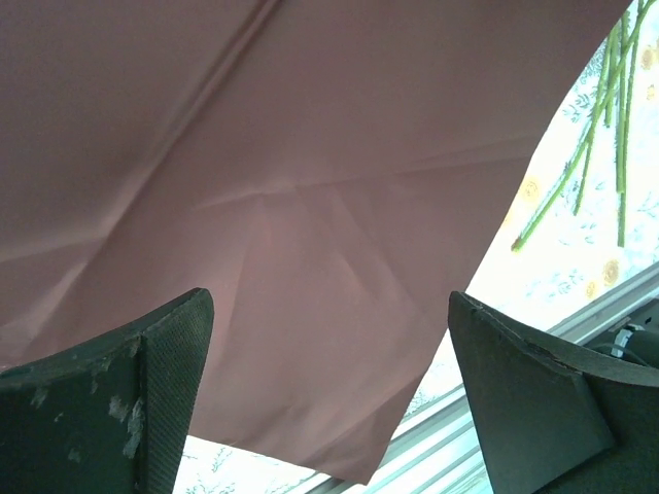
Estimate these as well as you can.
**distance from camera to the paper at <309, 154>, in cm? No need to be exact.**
approximately 26 cm

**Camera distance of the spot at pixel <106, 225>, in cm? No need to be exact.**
approximately 21 cm

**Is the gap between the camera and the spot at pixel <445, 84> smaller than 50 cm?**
yes

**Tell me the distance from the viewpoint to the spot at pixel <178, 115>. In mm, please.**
approximately 224 mm

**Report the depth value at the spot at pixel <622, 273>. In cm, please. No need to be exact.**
approximately 47 cm

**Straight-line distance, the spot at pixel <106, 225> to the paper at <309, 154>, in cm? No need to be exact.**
approximately 13 cm

